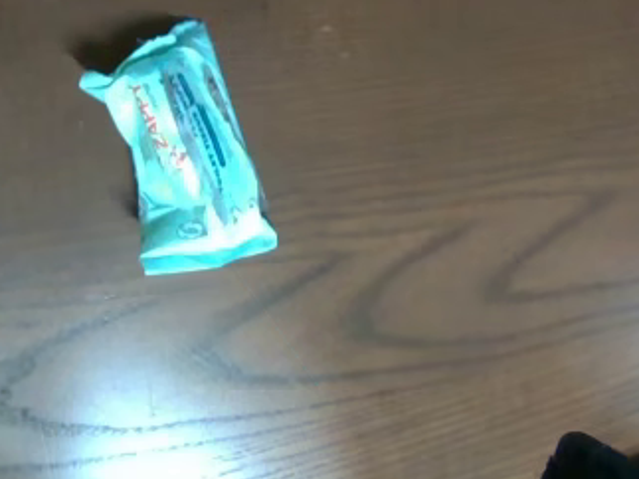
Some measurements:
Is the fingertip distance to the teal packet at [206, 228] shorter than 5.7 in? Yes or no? no
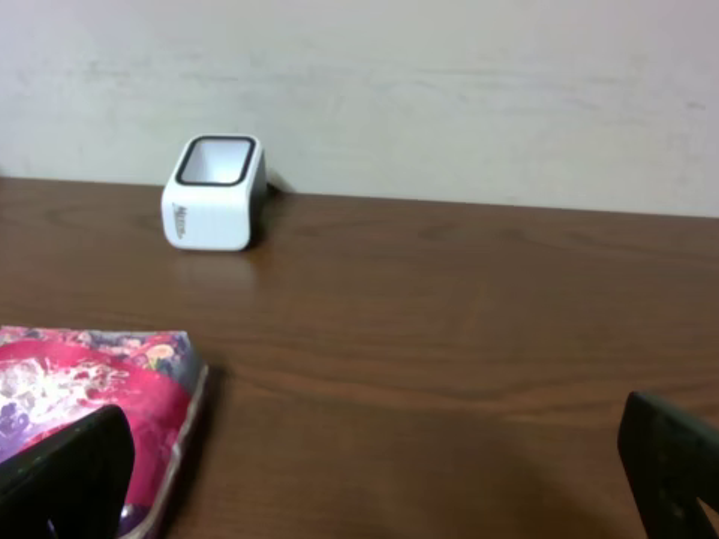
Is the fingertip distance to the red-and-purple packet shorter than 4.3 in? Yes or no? no
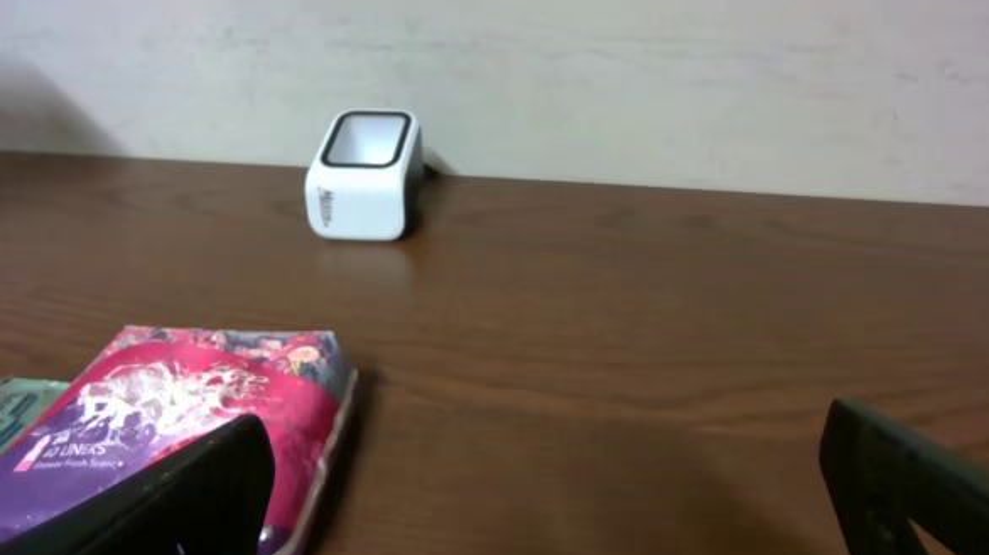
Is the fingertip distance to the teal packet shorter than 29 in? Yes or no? yes
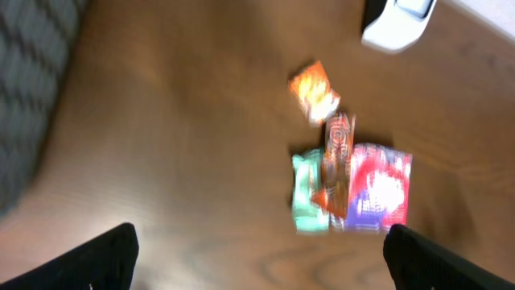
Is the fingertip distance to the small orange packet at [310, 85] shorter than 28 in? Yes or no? yes
